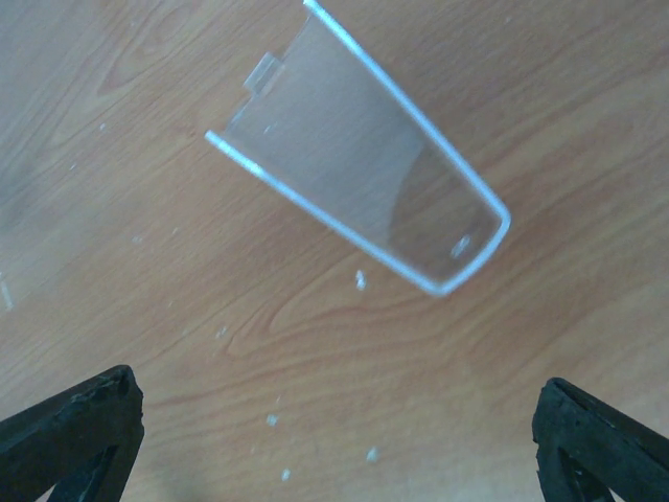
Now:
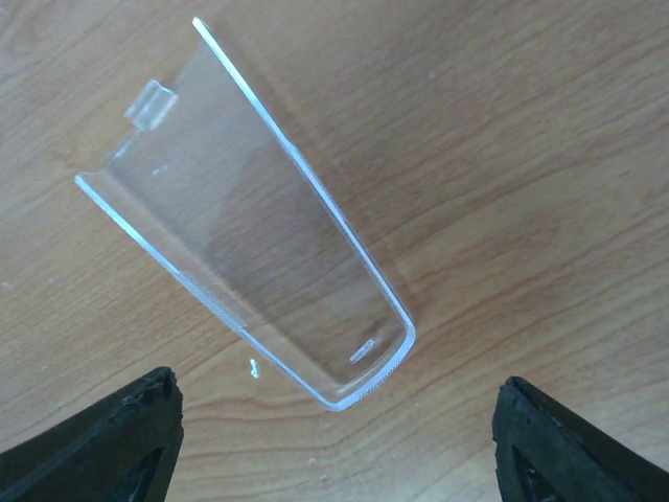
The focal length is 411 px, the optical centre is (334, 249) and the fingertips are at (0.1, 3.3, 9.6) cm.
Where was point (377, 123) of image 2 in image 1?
[461, 64]
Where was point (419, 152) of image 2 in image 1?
[500, 82]
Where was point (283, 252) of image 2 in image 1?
[384, 179]
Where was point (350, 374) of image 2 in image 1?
[450, 270]
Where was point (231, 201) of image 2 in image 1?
[335, 143]
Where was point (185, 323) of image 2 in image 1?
[296, 250]
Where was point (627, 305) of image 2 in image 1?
out of view
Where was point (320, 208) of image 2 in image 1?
[418, 135]
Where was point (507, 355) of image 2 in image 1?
[593, 237]
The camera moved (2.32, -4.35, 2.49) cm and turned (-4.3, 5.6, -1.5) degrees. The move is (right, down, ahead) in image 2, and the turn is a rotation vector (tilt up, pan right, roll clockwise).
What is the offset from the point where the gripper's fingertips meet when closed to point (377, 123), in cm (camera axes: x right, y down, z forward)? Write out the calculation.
Match in image 1: (461, 64)
Lens distortion: small
With the camera's turn undone = (461, 64) rotated by (4.3, -5.6, 1.5) degrees = (427, 34)
Disparity in y = 34 - 123 = -89 px
Pixels from centre = 34 - 249 = -215 px
Depth = (focal length · move down - pixels from centre · move ahead) / disparity = (411 · (-4.35) - (-215) · 2.49) / (-89) = (-1787.85 - (-535.35)) / (-89) = -1252.5 / (-89) = 14.1 cm
Right of the camera = (x - centre x) · depth / focal length = (377 - 334) · 14.1 / 411 = 1.5 cm
Down from the camera = (y - centre y) · depth / focal length = (123 - 249) · 14.1 / 411 = -4.3 cm
From the fingertips = (right, down, depth) - fingertips = (1.5, -4.3, 14.1) - (0.1, 3.3, 9.6) = (1.4, -7.6, 4.5) cm
Would the fingertips close on that exact spot? no
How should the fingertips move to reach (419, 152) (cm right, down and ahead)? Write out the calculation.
Match in image 1: (500, 82)
Lens distortion: small
With the camera's turn undone = (500, 82) rotated by (4.3, -5.6, 1.5) degrees = (464, 55)
Disparity in y = 55 - 152 = -97 px
Pixels from centre = 55 - 249 = -194 px
Depth = (focal length · move down - pixels from centre · move ahead) / disparity = (411 · (-4.35) - (-194) · 2.49) / (-97) = (-1787.85 - (-483.06)) / (-97) = -1304.79 / (-97) = 13.5 cm
Right of the camera = (x - centre x) · depth / focal length = (419 - 334) · 13.5 / 411 = 2.8 cm
Down from the camera = (y - centre y) · depth / focal length = (152 - 249) · 13.5 / 411 = -3.2 cm
From the fingertips = (right, down, depth) - fingertips = (2.8, -3.2, 13.5) - (0.1, 3.3, 9.6) = (2.7, -6.5, 3.9) cm
Would the fingertips close on that exact spot? no
